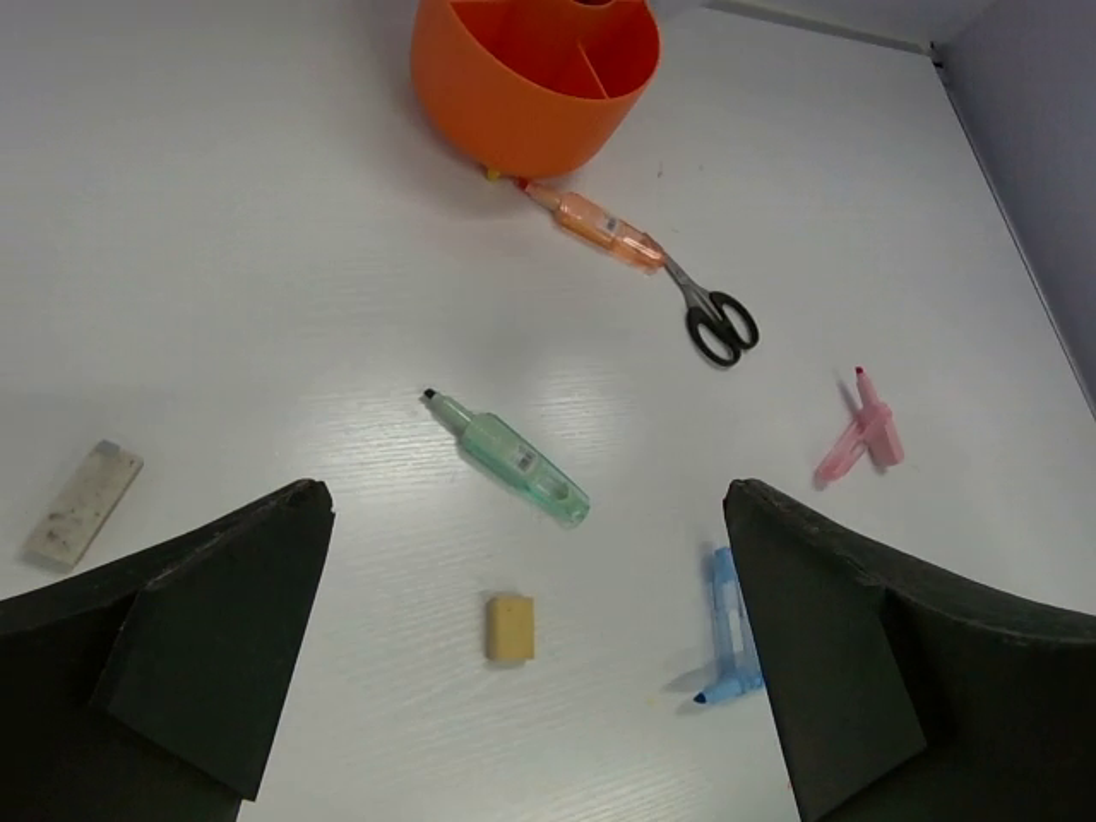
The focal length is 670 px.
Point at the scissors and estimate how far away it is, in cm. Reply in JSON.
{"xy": [713, 312], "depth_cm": 49.6}
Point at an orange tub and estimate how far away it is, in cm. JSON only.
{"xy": [526, 84], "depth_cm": 37.0}
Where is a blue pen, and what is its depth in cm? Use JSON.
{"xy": [737, 668], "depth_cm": 40.6}
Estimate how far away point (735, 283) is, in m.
0.516
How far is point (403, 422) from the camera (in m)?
0.372
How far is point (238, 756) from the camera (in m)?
0.108
